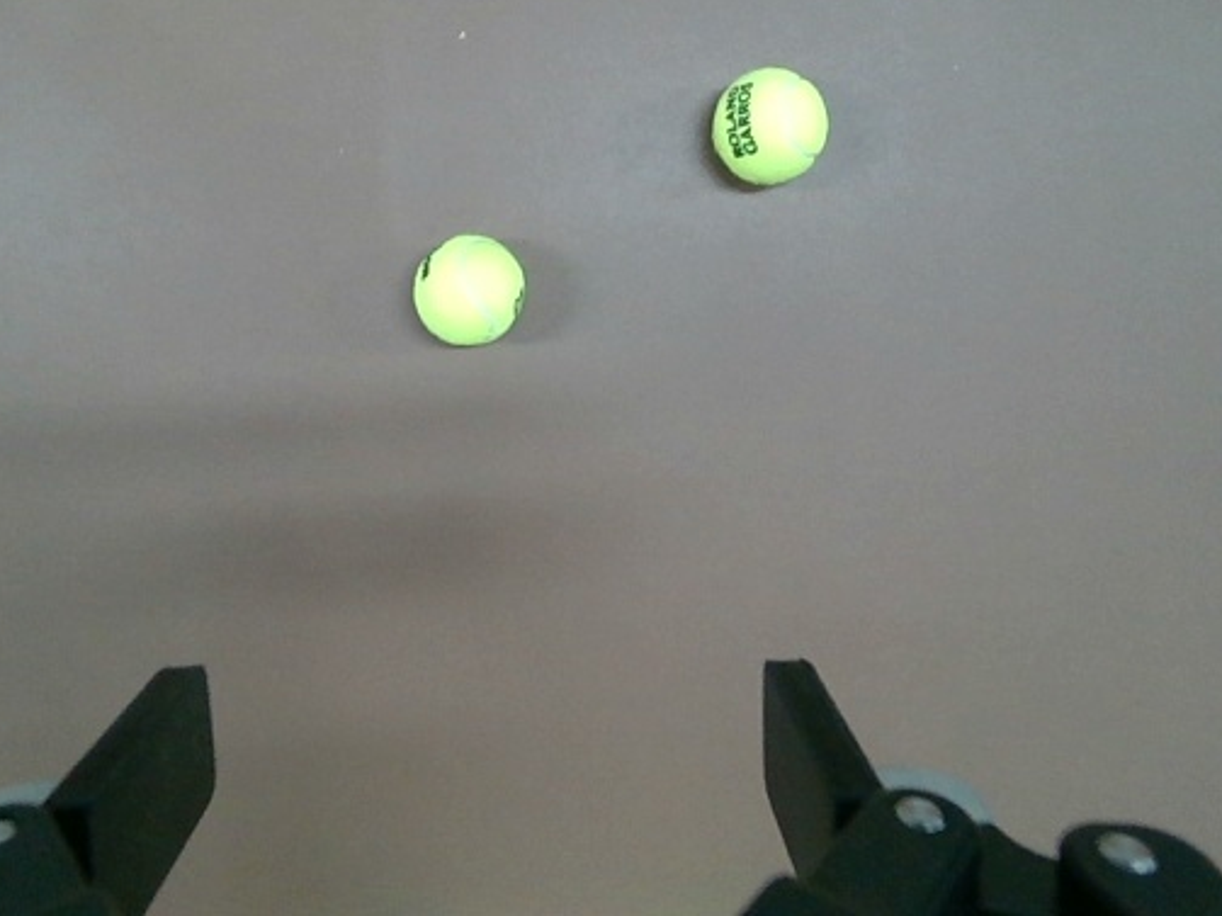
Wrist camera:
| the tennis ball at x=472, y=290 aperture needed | 6.6 centimeters |
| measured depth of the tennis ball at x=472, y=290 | 55.7 centimeters |
